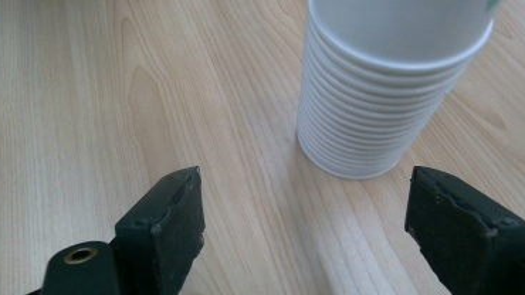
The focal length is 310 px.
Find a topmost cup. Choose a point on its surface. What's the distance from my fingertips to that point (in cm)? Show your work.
Where the fingertips would meet: pixel (304, 187), depth ≈ 11.2 cm
Topmost cup: pixel (412, 34), depth ≈ 9.9 cm
Forward = object depth - fingertip depth = 9.9 - 11.2 = -1.3 cm
Right of the fingertips ≈ 3.4 cm
Down from the fingertips ≈ -5.0 cm
Straight-line distance = √(forward² + right² + down²) = √((-1.3)² + 3.4² + (-5.0)²) = 6.2 cm
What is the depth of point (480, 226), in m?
0.068
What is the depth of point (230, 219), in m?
0.183
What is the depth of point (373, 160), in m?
0.172
